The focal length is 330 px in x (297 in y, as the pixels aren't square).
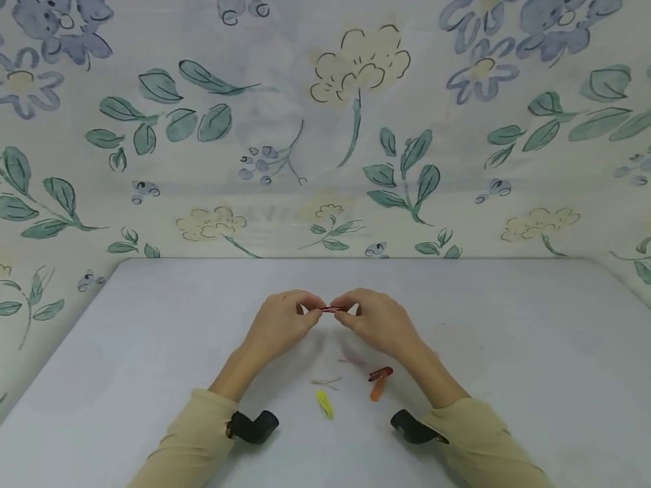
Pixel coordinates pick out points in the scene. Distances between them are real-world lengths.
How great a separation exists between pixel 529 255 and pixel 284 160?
0.540 m

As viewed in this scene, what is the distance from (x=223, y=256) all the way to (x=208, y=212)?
0.120 metres

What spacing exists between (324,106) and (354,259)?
35.3 cm

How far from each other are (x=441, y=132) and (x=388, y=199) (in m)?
0.146

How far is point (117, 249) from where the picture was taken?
0.630m

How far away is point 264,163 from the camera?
21.05 inches

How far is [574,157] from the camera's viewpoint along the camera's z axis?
54.0cm

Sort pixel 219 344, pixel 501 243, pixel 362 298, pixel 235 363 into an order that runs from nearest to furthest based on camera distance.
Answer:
pixel 235 363 < pixel 362 298 < pixel 219 344 < pixel 501 243

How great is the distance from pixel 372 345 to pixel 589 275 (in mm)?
488

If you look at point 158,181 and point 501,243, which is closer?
point 158,181

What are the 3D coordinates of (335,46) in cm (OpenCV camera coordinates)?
(1.2, -28.4, 42.5)

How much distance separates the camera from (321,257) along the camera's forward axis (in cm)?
69.6

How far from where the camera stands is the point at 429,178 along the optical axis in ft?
1.862

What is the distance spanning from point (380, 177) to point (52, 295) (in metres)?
0.586

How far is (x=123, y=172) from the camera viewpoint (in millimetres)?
530

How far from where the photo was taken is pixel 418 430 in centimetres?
39.3

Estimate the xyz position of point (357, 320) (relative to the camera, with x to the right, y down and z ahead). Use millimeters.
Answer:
(43, 115, 449)

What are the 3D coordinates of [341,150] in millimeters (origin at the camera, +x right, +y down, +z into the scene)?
(25, -164, 519)

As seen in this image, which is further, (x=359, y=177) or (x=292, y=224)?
(x=292, y=224)

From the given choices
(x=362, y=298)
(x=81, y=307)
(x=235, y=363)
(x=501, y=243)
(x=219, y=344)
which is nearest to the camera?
(x=235, y=363)

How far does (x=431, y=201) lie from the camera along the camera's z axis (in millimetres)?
606

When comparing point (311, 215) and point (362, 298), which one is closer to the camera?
point (362, 298)

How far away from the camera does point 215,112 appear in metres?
0.464
